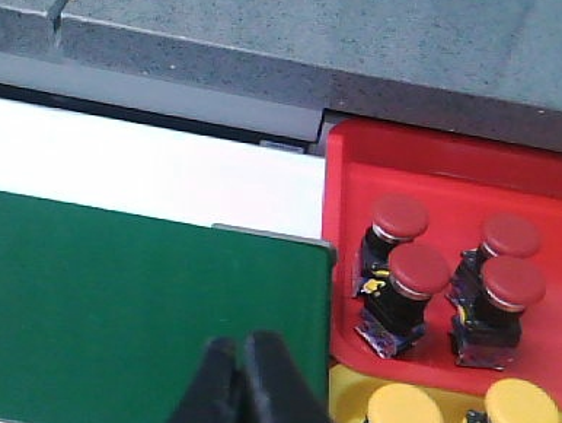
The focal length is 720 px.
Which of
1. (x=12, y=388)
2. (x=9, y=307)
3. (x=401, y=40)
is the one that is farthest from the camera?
(x=401, y=40)

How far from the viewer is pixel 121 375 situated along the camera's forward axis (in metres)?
0.36

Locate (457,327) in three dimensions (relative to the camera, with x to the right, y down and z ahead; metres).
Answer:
(0.114, 0.075, 0.475)

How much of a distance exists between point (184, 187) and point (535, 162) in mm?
288

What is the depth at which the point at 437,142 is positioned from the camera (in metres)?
0.60

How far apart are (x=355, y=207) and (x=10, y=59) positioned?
1.008 ft

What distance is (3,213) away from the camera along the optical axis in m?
0.42

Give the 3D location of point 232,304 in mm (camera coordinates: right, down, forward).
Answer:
(-27, 52, 402)

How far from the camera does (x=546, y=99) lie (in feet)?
1.85

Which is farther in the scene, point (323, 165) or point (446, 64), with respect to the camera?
point (323, 165)

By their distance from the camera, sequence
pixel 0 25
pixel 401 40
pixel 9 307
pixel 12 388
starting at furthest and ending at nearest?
pixel 401 40 > pixel 0 25 > pixel 9 307 > pixel 12 388

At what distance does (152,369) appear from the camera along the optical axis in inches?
14.30

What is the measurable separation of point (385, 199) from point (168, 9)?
246 millimetres

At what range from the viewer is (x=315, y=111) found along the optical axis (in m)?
0.61

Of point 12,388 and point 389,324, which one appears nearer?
point 12,388

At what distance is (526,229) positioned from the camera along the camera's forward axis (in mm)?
472

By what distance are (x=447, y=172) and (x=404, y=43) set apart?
0.12 m

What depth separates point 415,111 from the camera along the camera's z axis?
573mm

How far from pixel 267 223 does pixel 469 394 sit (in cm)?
19.7

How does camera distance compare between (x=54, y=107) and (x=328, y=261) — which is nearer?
(x=328, y=261)

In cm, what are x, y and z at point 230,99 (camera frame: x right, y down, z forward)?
(-4.3, -9.5, 60.6)

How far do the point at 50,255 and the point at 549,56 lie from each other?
44.3cm

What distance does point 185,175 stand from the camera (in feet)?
1.91
